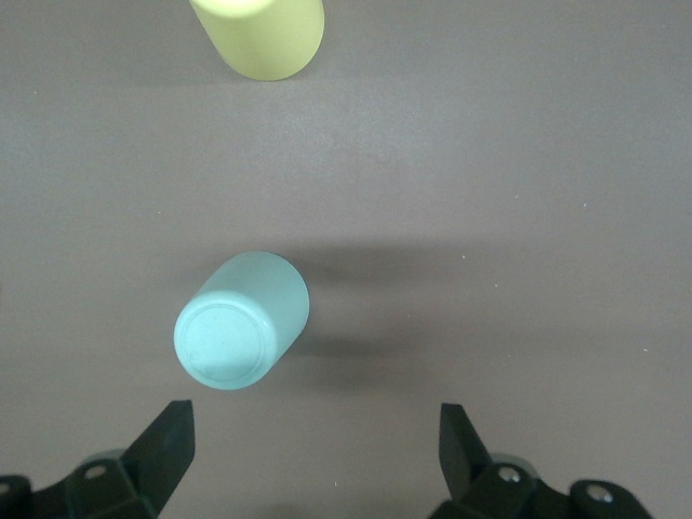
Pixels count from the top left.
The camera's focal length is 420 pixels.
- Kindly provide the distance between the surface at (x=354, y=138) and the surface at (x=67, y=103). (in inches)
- 7.8 in
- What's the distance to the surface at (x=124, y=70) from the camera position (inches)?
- 11.0 in
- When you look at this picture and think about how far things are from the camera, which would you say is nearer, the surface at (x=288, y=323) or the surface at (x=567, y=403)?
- the surface at (x=288, y=323)
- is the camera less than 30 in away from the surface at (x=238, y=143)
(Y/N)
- Y
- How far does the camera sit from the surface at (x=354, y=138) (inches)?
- 11.2 in
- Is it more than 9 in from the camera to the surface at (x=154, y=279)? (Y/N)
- Y
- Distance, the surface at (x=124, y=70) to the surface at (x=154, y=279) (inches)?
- 5.7 in
